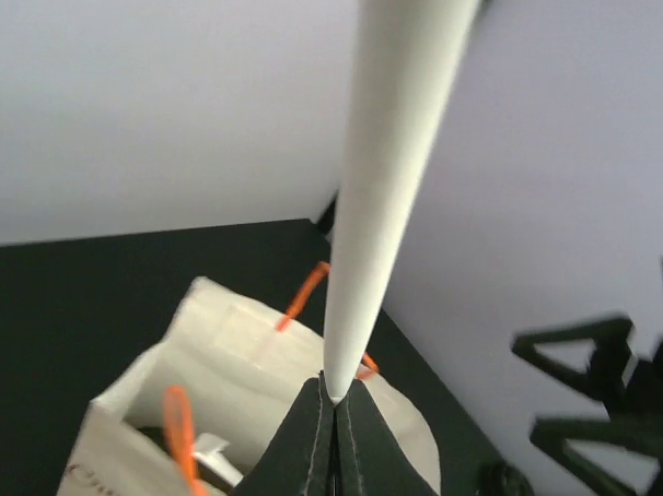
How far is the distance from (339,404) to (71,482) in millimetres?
283

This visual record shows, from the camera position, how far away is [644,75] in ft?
2.001

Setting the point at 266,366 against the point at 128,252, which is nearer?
the point at 266,366

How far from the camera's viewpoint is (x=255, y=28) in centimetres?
54.3

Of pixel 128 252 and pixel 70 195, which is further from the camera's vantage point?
pixel 128 252

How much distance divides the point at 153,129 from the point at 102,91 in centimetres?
8.5

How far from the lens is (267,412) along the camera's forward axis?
375 mm

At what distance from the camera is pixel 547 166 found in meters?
0.706

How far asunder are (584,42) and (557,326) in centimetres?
45.3

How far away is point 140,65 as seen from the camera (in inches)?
19.23

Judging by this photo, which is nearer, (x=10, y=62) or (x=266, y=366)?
(x=266, y=366)

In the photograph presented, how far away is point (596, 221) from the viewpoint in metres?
0.667

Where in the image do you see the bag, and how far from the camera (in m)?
(232, 361), 0.349 m

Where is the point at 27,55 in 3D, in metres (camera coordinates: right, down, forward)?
(-0.297, -0.189, 0.416)

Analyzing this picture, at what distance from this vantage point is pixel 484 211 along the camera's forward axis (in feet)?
2.572

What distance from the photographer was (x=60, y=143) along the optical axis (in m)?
0.500

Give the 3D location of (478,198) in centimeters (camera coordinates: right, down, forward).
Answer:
(27.0, -9.1, 78.8)

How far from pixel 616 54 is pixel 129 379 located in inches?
29.61
